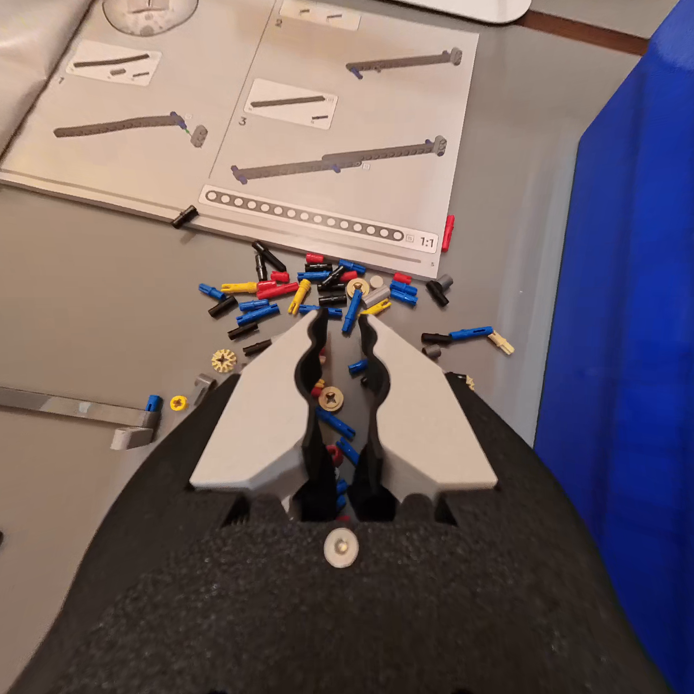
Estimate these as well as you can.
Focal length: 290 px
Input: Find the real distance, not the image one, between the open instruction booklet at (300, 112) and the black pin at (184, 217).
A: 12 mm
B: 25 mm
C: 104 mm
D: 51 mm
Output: C
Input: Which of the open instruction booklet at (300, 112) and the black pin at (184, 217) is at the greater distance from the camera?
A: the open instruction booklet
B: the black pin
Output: A
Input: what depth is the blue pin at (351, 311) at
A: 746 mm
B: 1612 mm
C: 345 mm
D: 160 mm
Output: D
